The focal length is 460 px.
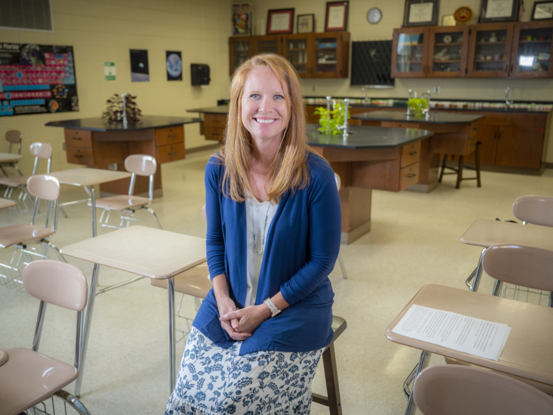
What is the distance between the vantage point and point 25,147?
6.26 metres

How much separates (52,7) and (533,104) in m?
7.10

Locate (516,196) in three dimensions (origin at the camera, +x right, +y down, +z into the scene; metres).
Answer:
(2.89, -0.13, 5.68)

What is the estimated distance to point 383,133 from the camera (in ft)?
14.4

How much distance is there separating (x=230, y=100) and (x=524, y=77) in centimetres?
676

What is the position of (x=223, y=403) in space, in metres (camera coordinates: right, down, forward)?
(-0.16, 0.58, 1.37)

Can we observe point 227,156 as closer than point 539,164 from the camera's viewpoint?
Yes

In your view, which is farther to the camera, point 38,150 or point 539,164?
point 539,164

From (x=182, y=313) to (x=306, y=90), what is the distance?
694 centimetres

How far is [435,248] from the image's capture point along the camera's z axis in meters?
4.05

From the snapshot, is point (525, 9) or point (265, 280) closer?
point (265, 280)

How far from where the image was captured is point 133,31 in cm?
753

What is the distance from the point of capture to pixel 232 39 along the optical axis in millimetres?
9361

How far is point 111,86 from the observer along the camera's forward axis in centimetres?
726

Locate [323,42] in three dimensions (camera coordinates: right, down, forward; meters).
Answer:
(0.84, -2.97, 8.42)

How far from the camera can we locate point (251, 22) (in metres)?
9.30

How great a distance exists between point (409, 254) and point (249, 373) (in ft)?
9.23

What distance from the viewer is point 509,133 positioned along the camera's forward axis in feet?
22.7

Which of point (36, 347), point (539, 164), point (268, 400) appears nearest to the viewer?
point (268, 400)

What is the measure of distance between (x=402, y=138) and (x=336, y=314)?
5.89ft

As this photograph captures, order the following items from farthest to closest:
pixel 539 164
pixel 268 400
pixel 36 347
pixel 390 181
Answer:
1. pixel 539 164
2. pixel 390 181
3. pixel 36 347
4. pixel 268 400

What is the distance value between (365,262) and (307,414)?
7.65 feet

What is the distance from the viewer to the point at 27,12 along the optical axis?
6.02m
